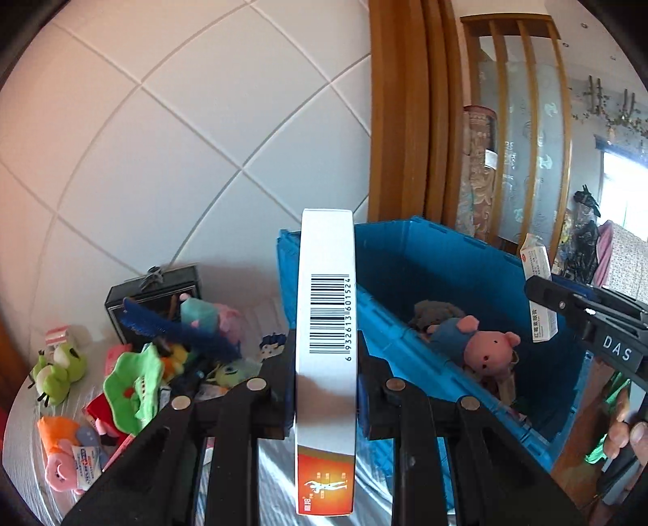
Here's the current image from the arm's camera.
What is the distance between the camera and the black rectangular case (centimetres)?
Answer: 53.0
Say the depth of point 205,365. I need it in centimetres.
Answer: 47.5
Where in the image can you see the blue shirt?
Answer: no blue shirt in view
How far is point 461,220 from where the picture was taken (centimetres)?
Answer: 103.9
Find a flat white-and-orange cardboard box. Give the pixel, then the depth in centimetres.
Answer: 326,324, 9.3 centimeters
